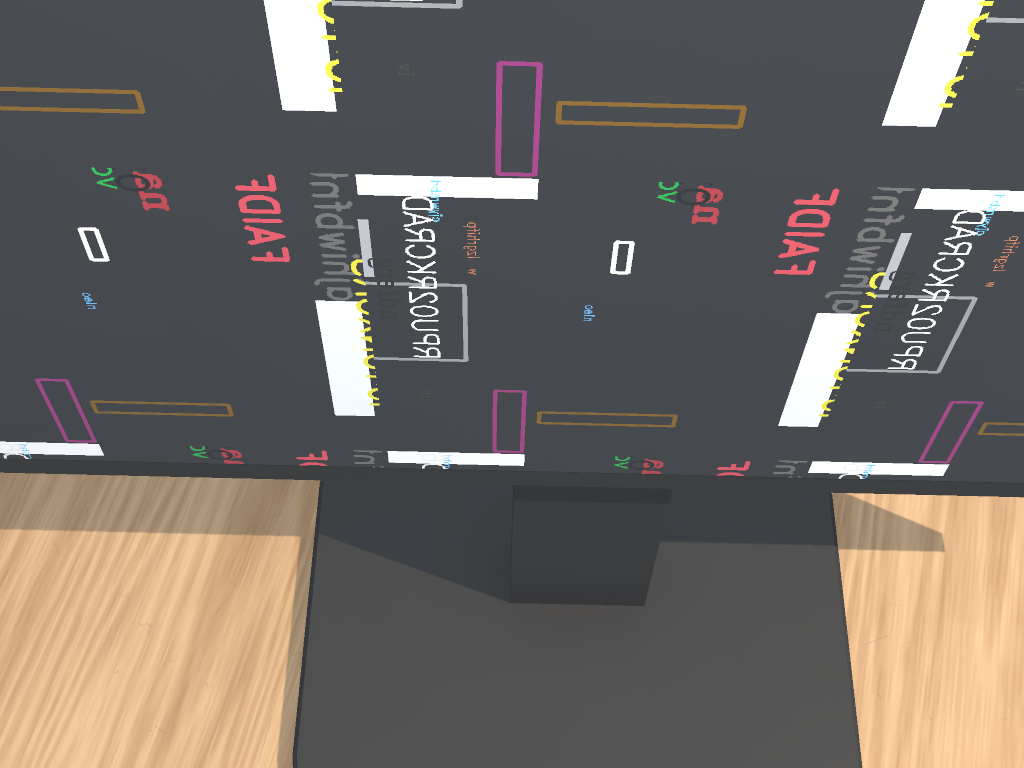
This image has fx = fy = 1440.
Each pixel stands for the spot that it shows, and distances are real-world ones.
Euclidean distance pixel (860,25) to pixel (736,629): 332 mm
pixel (456,585) depth from viewpoint: 593 mm
pixel (609,147) depth value: 336 mm
pixel (703,674) distance to camera: 574 mm
pixel (244,293) z-depth: 389 mm
pixel (736,629) z distance from camera: 584 mm
pixel (860,25) vs pixel (455,760) nearer: Pixel (860,25)
